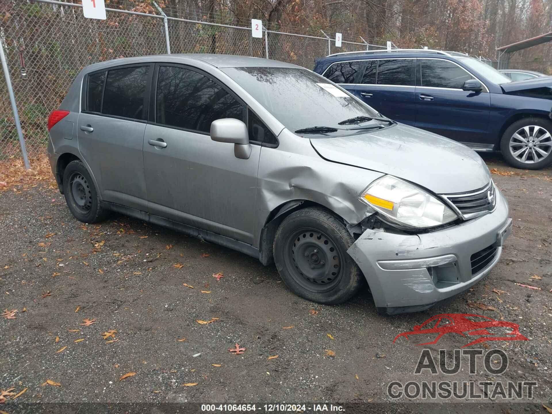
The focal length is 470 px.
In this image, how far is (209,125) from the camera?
3795 millimetres

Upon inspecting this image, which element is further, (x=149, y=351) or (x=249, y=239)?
(x=249, y=239)

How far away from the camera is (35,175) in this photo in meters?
7.56

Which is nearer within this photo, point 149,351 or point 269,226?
point 149,351

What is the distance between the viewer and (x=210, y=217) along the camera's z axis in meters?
3.87

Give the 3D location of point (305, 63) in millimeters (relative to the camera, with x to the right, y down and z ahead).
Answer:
(846, -4117, 13375)

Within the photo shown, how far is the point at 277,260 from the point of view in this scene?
11.6 ft

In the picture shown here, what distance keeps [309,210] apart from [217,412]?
4.77ft

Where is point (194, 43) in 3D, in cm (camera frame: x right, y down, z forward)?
(-172, -344, 982)

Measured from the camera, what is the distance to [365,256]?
2.97 metres

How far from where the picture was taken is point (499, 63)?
97.1 ft

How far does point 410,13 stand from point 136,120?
77.3 feet

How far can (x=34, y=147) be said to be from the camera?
27.4 ft

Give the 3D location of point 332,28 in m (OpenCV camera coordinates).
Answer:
(2.15, -6.78, 17.64)

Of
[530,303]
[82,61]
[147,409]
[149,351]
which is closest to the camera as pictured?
[147,409]

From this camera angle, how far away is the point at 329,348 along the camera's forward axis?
115 inches

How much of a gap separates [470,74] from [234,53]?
5.51 m

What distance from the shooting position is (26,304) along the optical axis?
11.5 ft

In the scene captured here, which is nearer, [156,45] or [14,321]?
[14,321]

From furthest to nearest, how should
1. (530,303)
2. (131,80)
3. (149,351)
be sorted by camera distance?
(131,80) → (530,303) → (149,351)

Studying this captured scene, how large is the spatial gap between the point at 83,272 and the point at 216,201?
1387mm

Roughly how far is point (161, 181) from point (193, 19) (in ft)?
35.9

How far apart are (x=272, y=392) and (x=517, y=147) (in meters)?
6.67
